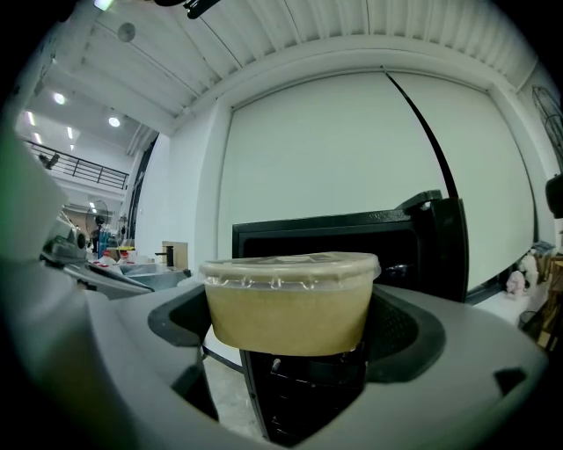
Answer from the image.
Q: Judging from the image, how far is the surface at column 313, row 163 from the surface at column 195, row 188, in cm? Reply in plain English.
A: The estimated distance from the surface at column 195, row 188 to the surface at column 313, row 163 is 96.8 centimetres.
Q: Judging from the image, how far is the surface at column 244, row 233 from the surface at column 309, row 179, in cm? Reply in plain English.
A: The estimated distance from the surface at column 309, row 179 to the surface at column 244, row 233 is 67.9 centimetres.
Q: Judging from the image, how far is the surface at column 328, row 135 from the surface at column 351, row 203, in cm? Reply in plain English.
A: The estimated distance from the surface at column 351, row 203 to the surface at column 328, row 135 is 52.3 centimetres.
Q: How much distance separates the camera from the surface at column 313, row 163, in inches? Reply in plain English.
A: Seen from the camera, the surface at column 313, row 163 lies at a depth of 32.8 inches.
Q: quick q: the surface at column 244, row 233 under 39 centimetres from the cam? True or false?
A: true
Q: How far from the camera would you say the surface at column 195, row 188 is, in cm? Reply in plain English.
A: From the viewpoint of this photo, the surface at column 195, row 188 is 99.5 centimetres away.
